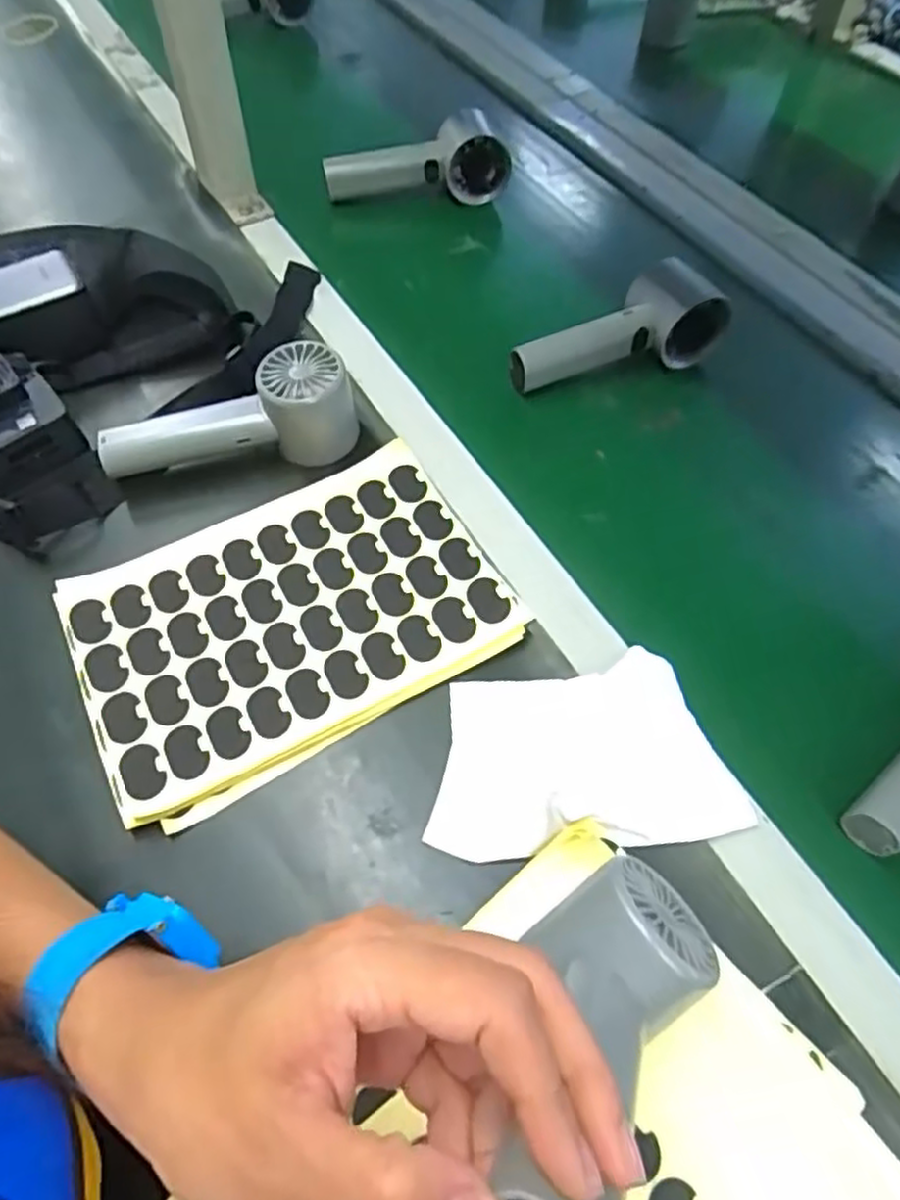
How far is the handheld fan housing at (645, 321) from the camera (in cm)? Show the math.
Opposite edges: (522, 395), (711, 282)
Real size ~ 15.4 cm
Apparent size = sqrt((711 - 522)**2 + (395 - 282)**2) = 220 px
Focal length ~ 710 px
Distance = focal length * real size / apparent size = 710 * 15.4 / 220 = 49.7 cm
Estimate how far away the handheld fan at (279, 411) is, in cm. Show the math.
Opposite edges: (99, 432), (358, 416)
Real size ~ 16.4 cm
Apparent size = sqrt((358 - 99)**2 + (432 - 416)**2) = 259 px
Distance = focal length * real size / apparent size = 710 * 16.4 / 259 = 45.0 cm
